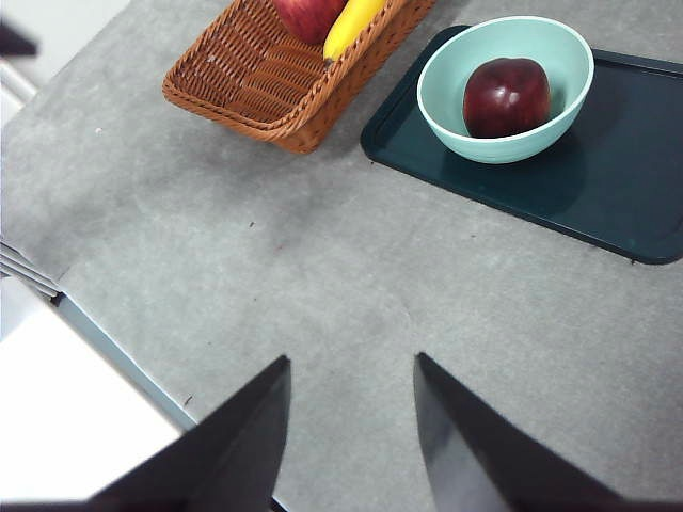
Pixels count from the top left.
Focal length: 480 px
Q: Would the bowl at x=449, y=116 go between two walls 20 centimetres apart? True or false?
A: True
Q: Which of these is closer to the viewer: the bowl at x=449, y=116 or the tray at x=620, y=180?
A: I'd say the tray.
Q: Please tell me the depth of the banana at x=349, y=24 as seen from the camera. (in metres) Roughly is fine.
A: About 0.44 metres from the camera.
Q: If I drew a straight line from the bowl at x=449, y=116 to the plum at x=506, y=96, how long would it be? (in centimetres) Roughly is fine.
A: Somewhere around 6 centimetres.
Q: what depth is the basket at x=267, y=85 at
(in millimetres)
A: 508 millimetres or so.
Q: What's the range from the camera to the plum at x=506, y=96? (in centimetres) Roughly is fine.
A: Maybe 33 centimetres.
